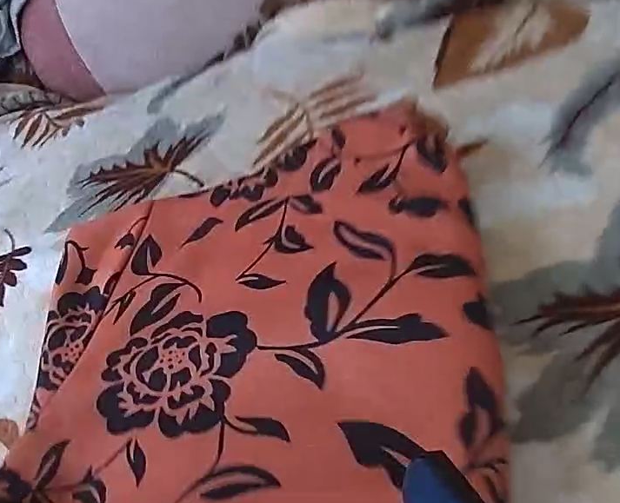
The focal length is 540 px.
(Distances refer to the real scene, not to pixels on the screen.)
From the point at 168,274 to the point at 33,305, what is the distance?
0.531 feet

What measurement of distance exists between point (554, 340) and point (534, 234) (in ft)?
0.208

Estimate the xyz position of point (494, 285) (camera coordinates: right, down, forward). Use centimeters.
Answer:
(9.7, 1.6, 26.7)

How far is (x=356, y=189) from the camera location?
27.3 centimetres

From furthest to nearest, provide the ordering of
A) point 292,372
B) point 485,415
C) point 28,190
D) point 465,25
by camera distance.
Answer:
1. point 28,190
2. point 465,25
3. point 292,372
4. point 485,415

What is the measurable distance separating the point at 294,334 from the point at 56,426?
0.125 meters

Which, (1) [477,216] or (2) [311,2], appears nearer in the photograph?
(1) [477,216]

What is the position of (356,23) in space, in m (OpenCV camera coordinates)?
(0.052, -0.210, 0.466)

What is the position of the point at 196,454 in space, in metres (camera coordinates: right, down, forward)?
(-0.044, 0.083, 0.205)

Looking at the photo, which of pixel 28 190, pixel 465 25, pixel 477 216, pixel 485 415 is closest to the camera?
pixel 485 415

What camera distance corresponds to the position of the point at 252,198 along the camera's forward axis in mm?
286

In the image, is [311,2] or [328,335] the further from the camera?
[311,2]

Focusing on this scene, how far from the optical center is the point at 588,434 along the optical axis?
0.204 metres

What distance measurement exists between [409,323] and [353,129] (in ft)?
0.411

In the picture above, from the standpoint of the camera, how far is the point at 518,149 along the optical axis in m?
0.319

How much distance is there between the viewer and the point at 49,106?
0.579m

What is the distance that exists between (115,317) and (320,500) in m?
0.149

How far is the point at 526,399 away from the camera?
0.226 metres

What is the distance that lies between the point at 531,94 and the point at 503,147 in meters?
0.062

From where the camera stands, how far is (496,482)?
173mm

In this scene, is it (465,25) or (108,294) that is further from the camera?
(465,25)

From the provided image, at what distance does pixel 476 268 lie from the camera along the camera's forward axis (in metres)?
0.236

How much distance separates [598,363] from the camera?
22.3 centimetres
